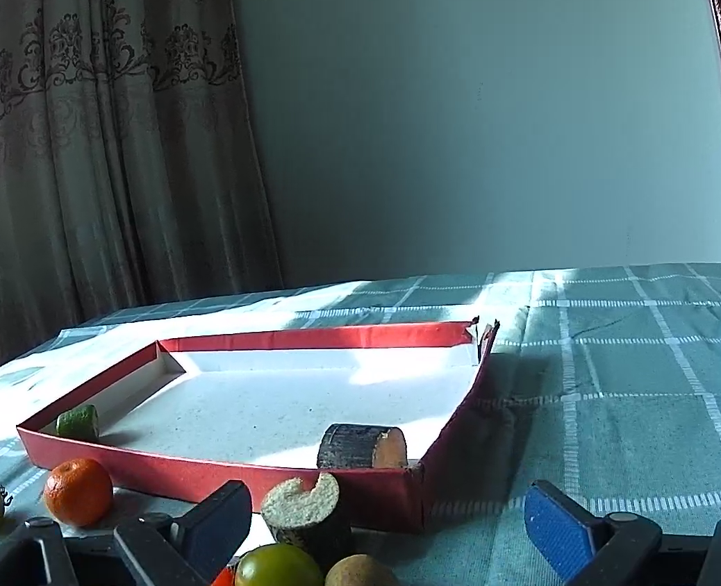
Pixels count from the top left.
Tell me the distance between the camera and pixel <501, 266>. [millimetres] No need to be exact.
Close to 1188 mm.

Tell me the distance between the camera and pixel <491, 187>. [millimetres] No need to be exact.
Close to 1150 mm.

Tell me the distance between the camera and pixel <676, 471>. [millimetres] No need to be exact.
Close to 212 mm.

Tell me the distance between the camera and pixel <683, 515>. [millimetres] No need to be exact.
Close to 181 mm.

Tell me the distance between the camera and pixel <124, 28>. [millimetres] No need to be exact.
Close to 1061 mm.

Tell me the distance between the camera and pixel <74, 115>. [millimetres] No need to be exact.
Close to 966 mm.

Pixel <74, 115> to pixel <676, 471>, how far? [millimetres] No need to be exact.
Roughly 1187 mm in a straight line.

